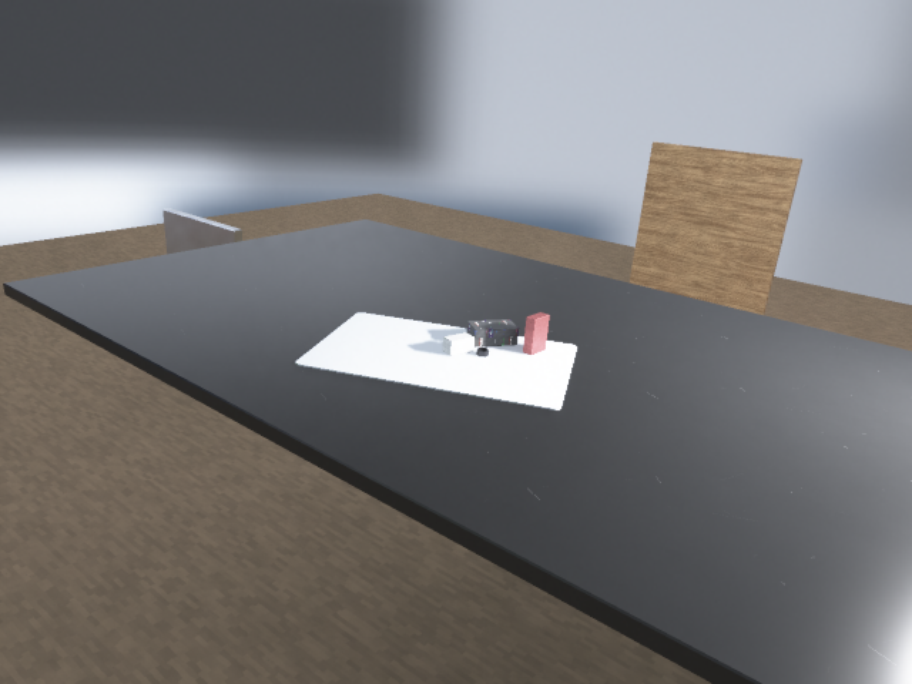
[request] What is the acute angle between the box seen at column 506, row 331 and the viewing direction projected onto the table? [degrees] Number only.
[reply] 72
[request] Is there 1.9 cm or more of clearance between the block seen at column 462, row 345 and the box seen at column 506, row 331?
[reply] no
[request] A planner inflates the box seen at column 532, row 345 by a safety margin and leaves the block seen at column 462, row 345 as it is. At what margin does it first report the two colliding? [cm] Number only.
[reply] 8.8
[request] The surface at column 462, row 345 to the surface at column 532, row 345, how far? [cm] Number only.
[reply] 12.2
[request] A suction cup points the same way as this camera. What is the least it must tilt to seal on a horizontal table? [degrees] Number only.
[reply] 68
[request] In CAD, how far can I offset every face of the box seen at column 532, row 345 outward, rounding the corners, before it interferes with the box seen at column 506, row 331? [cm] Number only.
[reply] 2.8
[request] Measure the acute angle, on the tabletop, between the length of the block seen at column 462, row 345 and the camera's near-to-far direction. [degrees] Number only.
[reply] 54
